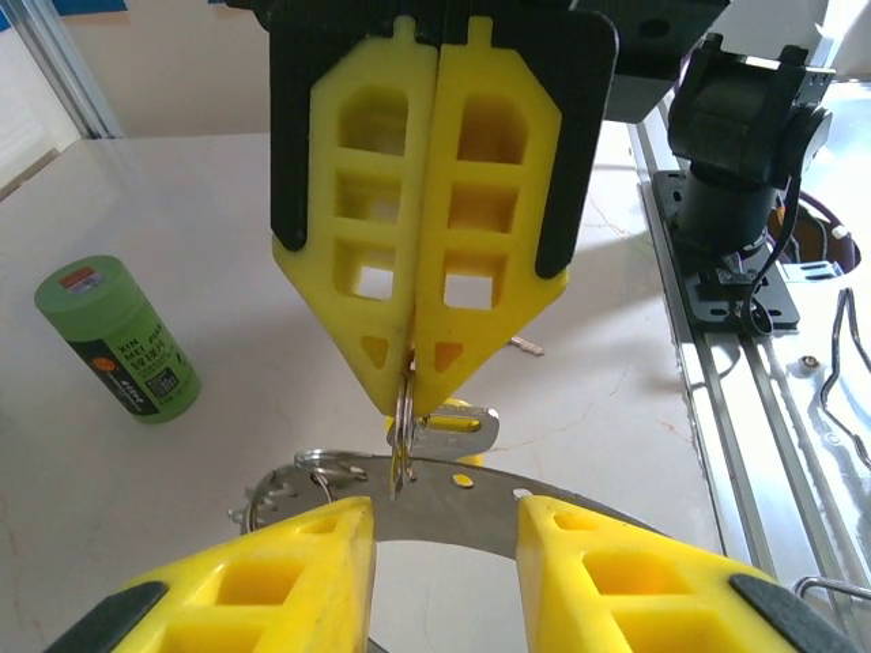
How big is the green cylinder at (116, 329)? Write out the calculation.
Physical size ≈ 11.4 cm
Edges: (64, 267), (184, 410)
Size in the image = sqrt((184 - 64)^2 + (410 - 267)^2) = 187 px
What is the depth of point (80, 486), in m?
0.331
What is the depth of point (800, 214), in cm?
43.0
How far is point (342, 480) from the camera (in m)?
0.112
